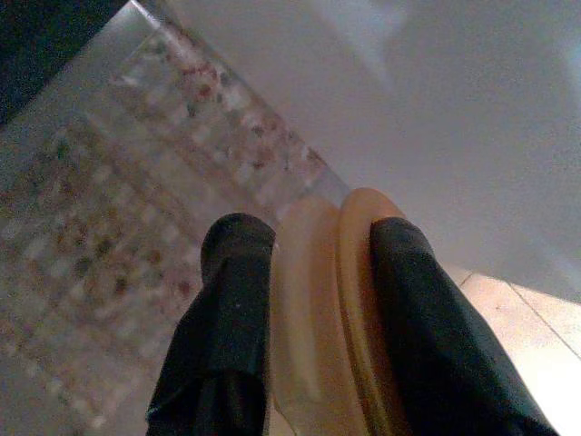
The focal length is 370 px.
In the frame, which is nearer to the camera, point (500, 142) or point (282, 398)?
point (282, 398)

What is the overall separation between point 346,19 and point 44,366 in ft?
2.43

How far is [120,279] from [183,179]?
20.9 centimetres

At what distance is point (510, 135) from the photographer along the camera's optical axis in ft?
0.67

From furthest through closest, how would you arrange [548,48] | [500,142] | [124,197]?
[124,197] → [500,142] → [548,48]

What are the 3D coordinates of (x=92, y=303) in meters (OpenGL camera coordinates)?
(-0.356, -0.147, -0.646)

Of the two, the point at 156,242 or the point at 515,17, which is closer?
the point at 515,17

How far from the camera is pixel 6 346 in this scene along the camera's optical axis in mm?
644

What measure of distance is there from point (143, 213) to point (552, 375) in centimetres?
80.4

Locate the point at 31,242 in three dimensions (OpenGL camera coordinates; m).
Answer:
(-0.457, -0.037, -0.635)

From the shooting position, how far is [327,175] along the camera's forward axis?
651mm

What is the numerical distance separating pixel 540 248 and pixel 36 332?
29.88 inches

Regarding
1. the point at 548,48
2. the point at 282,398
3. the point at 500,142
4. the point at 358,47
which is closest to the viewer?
the point at 282,398

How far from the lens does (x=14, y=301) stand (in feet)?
2.10

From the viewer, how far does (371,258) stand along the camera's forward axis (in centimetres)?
7.9

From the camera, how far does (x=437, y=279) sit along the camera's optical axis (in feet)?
0.21

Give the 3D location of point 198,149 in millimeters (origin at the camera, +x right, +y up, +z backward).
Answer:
(-166, 123, -637)

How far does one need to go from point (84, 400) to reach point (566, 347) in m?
0.89

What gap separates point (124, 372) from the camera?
2.155ft

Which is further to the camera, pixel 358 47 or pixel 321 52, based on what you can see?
pixel 321 52

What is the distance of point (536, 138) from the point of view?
0.19 m

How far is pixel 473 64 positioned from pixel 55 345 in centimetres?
75.3

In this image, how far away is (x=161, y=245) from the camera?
2.114 ft
